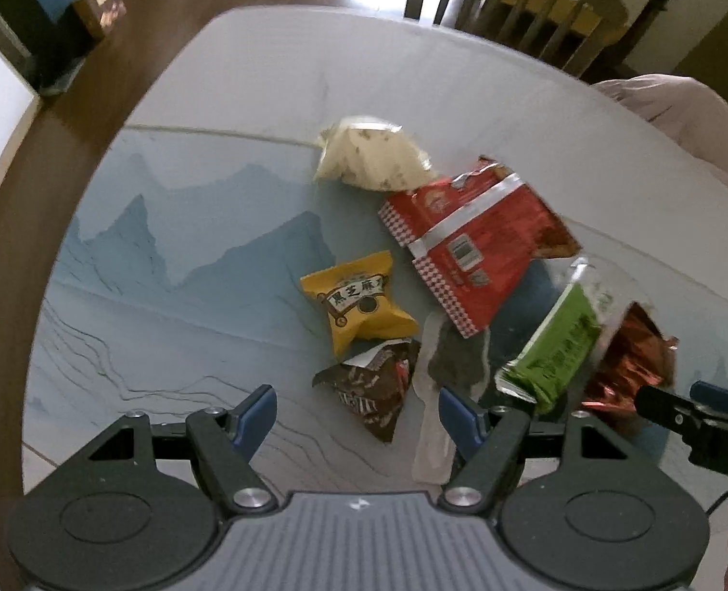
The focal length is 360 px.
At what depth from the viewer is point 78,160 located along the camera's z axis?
103.3 cm

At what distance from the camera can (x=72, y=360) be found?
203mm

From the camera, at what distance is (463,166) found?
25.4cm

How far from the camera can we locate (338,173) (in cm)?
20.9

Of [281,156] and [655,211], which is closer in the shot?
[281,156]

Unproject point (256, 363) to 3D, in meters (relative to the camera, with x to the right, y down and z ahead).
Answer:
(-0.067, 0.042, 0.216)

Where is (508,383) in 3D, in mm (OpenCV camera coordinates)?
(92, 55, 211)

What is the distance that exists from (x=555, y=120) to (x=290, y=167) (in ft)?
0.802

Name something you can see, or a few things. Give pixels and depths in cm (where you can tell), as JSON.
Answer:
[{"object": "yellow pastry packet", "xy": [359, 304], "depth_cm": 20.3}, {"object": "big red chip bag", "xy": [473, 245], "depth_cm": 21.0}, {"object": "translucent wrapper", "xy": [432, 418]}, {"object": "pale cream bag", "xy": [367, 153], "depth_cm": 20.1}, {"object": "table", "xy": [179, 144], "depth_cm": 24.2}, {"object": "brown chocolate pouch", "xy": [372, 392], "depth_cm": 18.3}]

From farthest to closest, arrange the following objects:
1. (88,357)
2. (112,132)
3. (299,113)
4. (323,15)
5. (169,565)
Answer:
(112,132), (323,15), (299,113), (88,357), (169,565)

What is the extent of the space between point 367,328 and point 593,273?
0.560 ft

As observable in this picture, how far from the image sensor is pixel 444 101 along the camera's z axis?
0.872ft

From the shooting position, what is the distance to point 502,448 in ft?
0.255

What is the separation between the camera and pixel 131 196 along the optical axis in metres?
0.231

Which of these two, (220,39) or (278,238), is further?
(220,39)

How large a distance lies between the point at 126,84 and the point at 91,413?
161.1cm

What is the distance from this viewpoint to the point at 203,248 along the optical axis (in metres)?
0.227

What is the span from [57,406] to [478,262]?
32.6 centimetres
